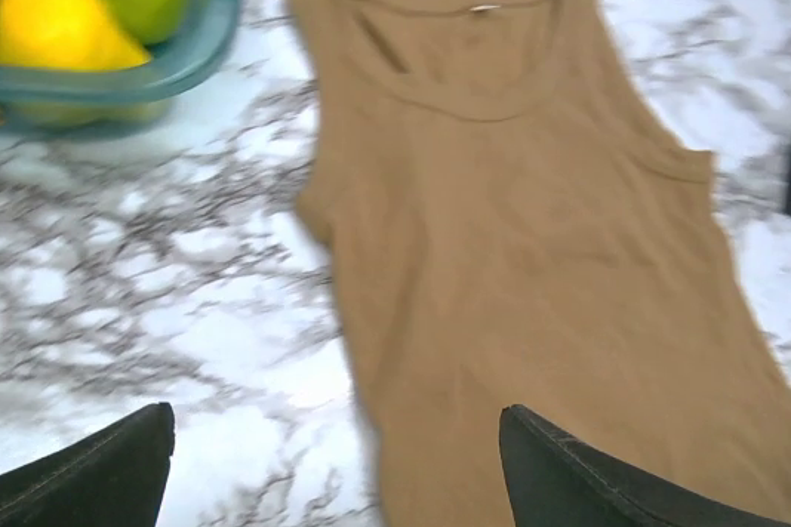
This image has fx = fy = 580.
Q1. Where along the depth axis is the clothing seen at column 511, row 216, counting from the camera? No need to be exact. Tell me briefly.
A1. Measured from the camera, the clothing is 41 centimetres away.

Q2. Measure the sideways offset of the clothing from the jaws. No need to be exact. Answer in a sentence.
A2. Compared with the fingertips, the clothing sits off to the side by 11 centimetres right.

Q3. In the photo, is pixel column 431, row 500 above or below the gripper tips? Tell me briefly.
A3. In the photo, pixel column 431, row 500 is below the gripper tips.

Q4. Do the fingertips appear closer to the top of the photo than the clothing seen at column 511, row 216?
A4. No.

